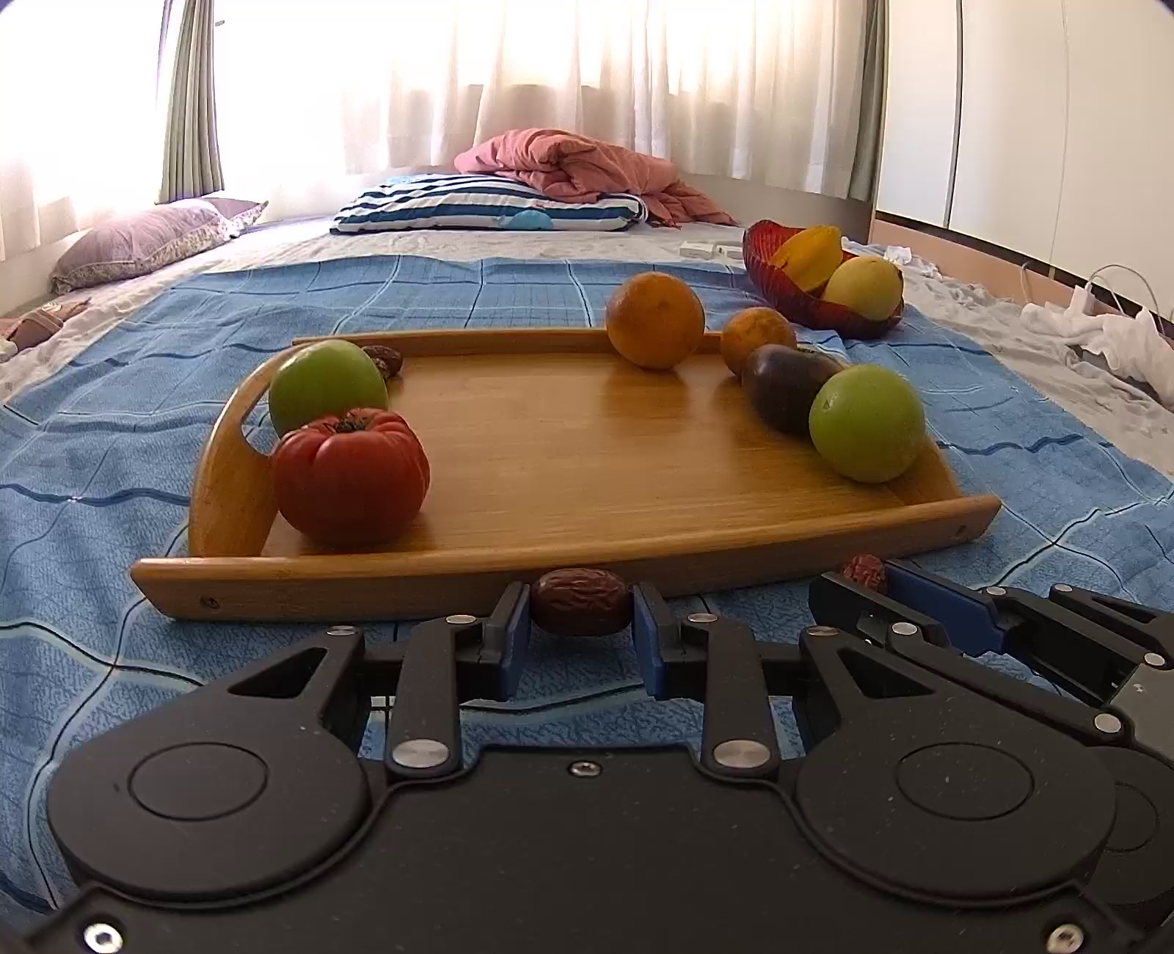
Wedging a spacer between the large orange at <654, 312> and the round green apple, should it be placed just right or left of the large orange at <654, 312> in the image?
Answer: left
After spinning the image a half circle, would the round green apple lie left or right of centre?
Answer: right
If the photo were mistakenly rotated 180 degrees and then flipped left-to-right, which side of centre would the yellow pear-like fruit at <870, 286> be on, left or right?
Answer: right
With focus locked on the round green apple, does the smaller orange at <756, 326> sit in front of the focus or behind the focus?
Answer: behind the focus
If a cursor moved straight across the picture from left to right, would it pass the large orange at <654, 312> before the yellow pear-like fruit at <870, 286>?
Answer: yes
